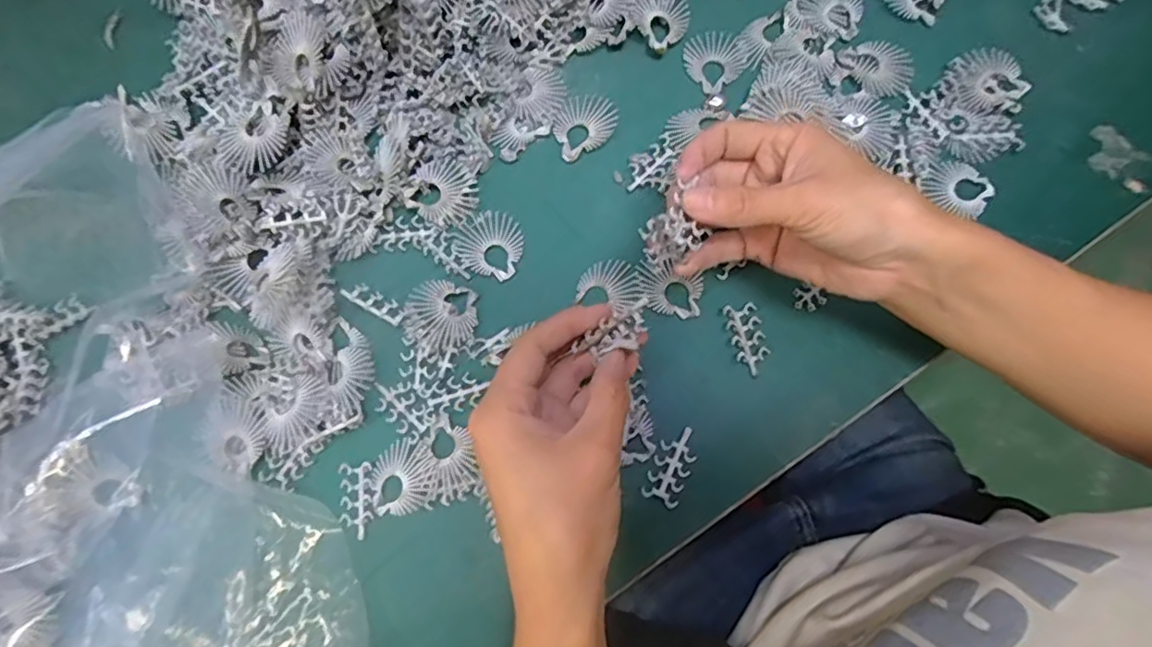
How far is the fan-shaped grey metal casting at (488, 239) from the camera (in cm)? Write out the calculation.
Endpoints: (459, 229), (522, 255)
Actual size ~ 4.2 cm
Apparent size = sqrt((522 - 459)**2 + (255 - 229)**2) = 68 px
Focal length ~ 610 px
Depth = focal length * actual size / apparent size = 610 * 4.2 / 68 = 37.7 cm
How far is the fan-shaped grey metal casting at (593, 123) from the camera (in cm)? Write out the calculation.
Endpoints: (556, 139), (615, 105)
Actual size ~ 4.4 cm
Apparent size = sqrt((615 - 556)**2 + (139 - 105)**2) = 68 px
Depth = focal length * actual size / apparent size = 610 * 4.4 / 68 = 39.5 cm
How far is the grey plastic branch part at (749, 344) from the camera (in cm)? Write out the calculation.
Endpoints: (732, 306), (753, 377)
Actual size ~ 4.3 cm
Apparent size = sqrt((753 - 732)**2 + (377 - 306)**2) = 74 px
Depth = focal length * actual size / apparent size = 610 * 4.3 / 74 = 35.4 cm
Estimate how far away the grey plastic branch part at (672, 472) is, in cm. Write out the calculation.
Endpoints: (689, 426), (658, 499)
Actual size ~ 4.4 cm
Apparent size = sqrt((689 - 658)**2 + (499 - 426)**2) = 79 px
Depth = focal length * actual size / apparent size = 610 * 4.4 / 79 = 34.0 cm
